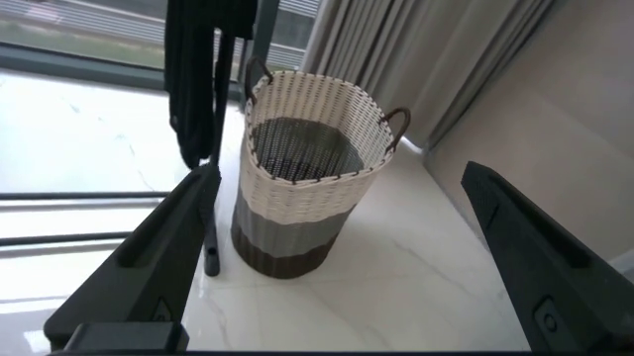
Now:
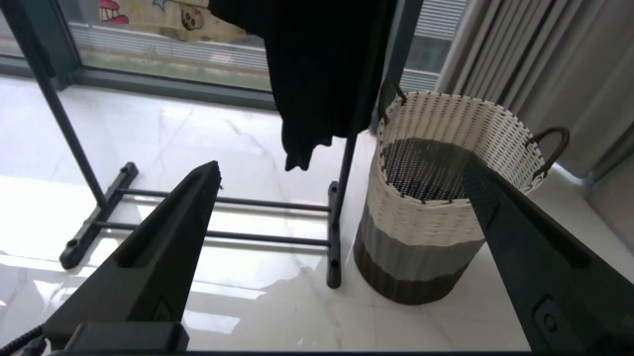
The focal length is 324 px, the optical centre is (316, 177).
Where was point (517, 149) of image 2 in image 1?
[373, 127]
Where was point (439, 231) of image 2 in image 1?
[310, 209]
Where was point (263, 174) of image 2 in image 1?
[119, 161]
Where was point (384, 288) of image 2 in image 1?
[264, 267]
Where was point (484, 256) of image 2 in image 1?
[351, 225]
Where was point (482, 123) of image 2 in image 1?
[344, 102]
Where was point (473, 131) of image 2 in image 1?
[336, 109]
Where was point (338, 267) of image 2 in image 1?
[216, 254]
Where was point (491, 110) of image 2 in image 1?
[351, 90]
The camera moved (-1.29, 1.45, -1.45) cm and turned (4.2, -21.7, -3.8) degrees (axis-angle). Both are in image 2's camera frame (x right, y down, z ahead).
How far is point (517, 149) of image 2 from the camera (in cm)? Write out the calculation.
Same point in image 1: (373, 127)
Lens distortion: small
Corrected for the turn = (373, 127) rotated by (-4.2, 21.7, 3.8) degrees = (518, 154)
Shift in y = 154 - 149 = 5 px, too small to triangulate
Estimated depth: about 86.8 cm
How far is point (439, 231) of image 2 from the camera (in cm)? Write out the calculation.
Same point in image 1: (310, 209)
Lens distortion: small
Corrected for the turn = (310, 209) rotated by (-4.2, 21.7, 3.8) degrees = (435, 240)
Shift in y = 240 - 231 = 9 px, too small to triangulate
Estimated depth: about 68.3 cm
